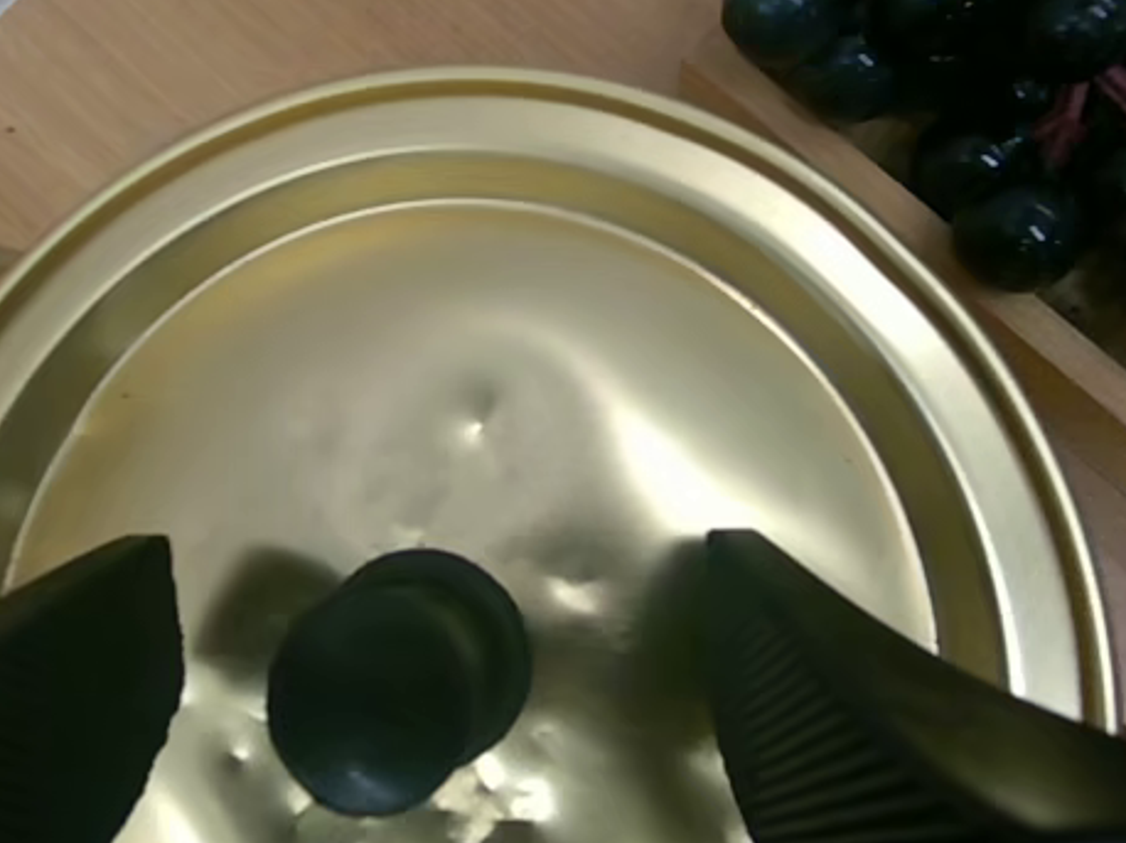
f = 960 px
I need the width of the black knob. 23 mm
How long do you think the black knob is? 33 mm
